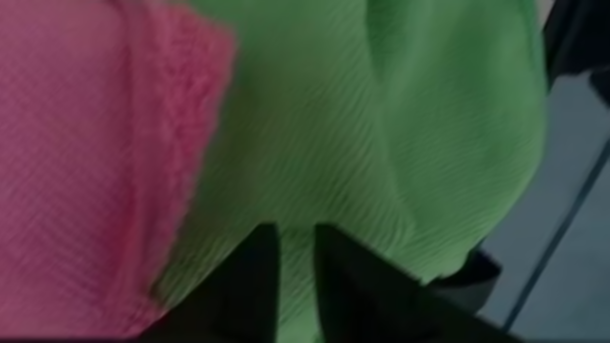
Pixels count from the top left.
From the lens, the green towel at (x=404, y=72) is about fifteen centimetres away.
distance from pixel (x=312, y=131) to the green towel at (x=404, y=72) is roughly five centimetres
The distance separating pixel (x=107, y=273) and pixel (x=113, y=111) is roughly three centimetres.
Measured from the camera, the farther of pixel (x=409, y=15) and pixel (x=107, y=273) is pixel (x=409, y=15).
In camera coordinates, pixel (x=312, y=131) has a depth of twelve centimetres.
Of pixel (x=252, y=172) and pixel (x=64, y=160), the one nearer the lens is pixel (x=64, y=160).
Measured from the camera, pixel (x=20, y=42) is eight centimetres away.
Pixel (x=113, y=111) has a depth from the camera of nine centimetres.
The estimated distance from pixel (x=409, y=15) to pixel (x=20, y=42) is ten centimetres.
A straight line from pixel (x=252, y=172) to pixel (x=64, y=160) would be four centimetres long.
